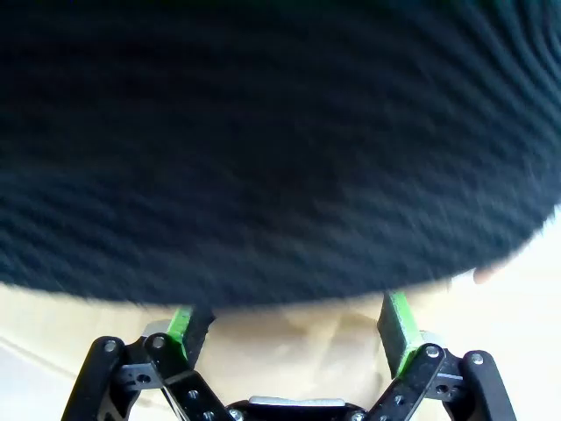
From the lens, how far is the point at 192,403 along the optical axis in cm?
8.0
